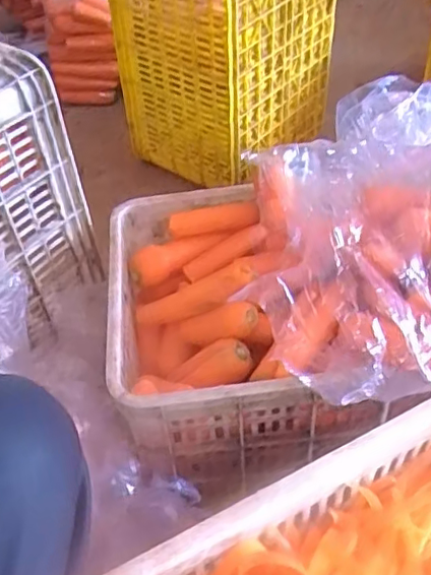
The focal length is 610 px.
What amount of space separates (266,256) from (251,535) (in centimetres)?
39.0

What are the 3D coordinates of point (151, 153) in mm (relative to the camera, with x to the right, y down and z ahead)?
(-142, -299, 1340)

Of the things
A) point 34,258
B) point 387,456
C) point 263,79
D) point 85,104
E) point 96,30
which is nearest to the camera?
point 387,456

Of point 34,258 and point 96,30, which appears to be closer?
point 34,258

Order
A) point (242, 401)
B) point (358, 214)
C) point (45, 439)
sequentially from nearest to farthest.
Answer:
point (45, 439), point (242, 401), point (358, 214)

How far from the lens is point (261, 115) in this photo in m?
1.193

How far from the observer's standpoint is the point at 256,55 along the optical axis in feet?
3.581

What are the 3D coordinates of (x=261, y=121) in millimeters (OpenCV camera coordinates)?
(93, -334, 1207)

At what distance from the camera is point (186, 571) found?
1.676ft

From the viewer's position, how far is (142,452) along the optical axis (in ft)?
2.343

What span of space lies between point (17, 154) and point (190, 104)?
0.535 m

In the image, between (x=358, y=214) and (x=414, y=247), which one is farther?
(x=358, y=214)

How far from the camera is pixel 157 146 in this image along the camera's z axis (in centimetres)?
131.2

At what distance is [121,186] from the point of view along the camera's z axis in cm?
141.6

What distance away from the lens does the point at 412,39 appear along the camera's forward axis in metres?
1.697

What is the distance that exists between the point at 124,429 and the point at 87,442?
5.6cm

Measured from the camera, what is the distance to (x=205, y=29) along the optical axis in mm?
1020

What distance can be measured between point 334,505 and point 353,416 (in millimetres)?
165

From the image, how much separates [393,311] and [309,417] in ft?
0.633

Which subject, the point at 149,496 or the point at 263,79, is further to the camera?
the point at 263,79

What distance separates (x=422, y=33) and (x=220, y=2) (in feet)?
3.101

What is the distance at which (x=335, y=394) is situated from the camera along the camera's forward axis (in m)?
0.563

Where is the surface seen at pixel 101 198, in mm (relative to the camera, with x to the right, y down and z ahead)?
(-272, -211, 1423)
